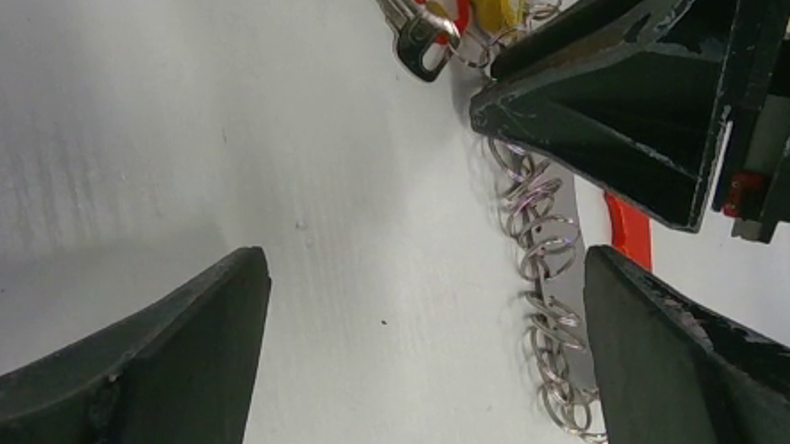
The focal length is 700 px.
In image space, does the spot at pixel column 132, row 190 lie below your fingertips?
No.
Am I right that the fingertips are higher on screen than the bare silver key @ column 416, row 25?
No.
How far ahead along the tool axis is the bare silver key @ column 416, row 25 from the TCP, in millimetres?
96 millimetres.
